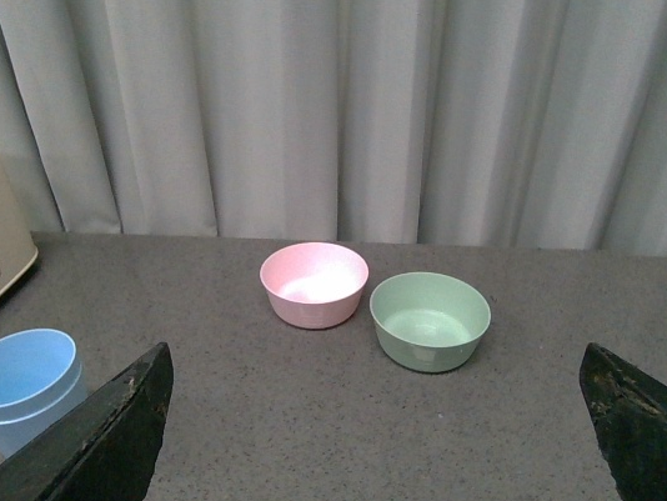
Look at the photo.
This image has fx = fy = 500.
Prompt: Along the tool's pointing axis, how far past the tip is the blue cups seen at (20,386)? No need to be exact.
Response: ~0.20 meters.

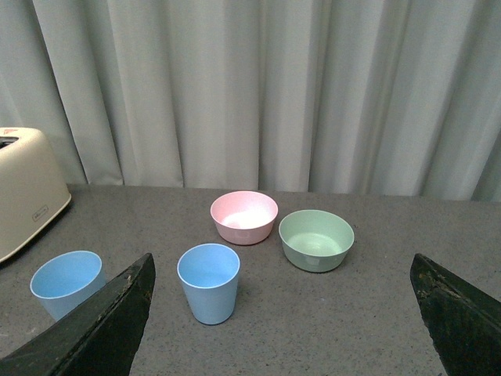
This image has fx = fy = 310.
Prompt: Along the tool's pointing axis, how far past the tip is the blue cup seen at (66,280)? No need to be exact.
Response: ~0.21 meters.

